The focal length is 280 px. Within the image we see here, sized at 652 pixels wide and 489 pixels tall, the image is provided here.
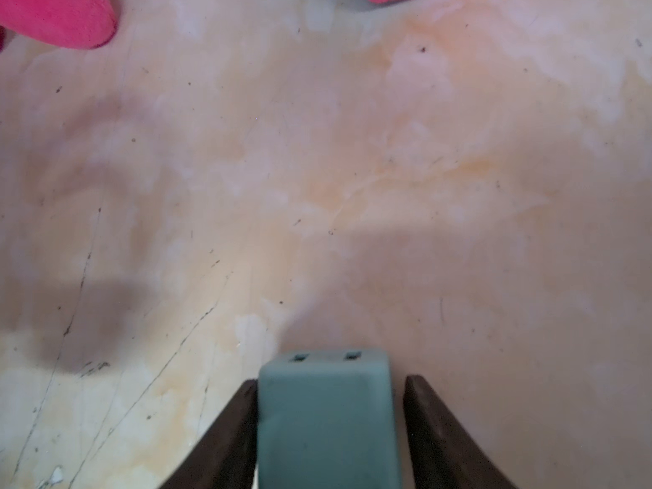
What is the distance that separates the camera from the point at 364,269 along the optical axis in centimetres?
10.9

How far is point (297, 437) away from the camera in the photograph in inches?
3.16

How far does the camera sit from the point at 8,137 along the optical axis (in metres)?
0.156

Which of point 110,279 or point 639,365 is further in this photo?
point 110,279

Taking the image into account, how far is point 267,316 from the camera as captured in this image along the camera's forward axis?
11.5 cm

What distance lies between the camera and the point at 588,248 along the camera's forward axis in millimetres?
95

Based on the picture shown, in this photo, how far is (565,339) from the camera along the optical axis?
0.093 m

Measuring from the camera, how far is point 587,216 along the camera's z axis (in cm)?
9.6

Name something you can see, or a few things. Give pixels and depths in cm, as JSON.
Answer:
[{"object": "adapter", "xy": [326, 422], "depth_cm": 8.0}]

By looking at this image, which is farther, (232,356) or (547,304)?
(232,356)

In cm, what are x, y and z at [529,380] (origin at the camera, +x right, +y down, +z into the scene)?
(6.9, 4.3, 9.4)

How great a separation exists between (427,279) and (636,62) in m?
0.103

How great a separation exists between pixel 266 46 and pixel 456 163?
0.321 feet

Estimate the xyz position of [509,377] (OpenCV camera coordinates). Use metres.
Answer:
(0.063, 0.042, 0.095)

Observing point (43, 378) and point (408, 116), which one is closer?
point (408, 116)

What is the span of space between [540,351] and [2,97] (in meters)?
0.285

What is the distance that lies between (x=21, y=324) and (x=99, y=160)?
0.084 metres

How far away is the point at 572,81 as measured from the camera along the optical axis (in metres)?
0.102
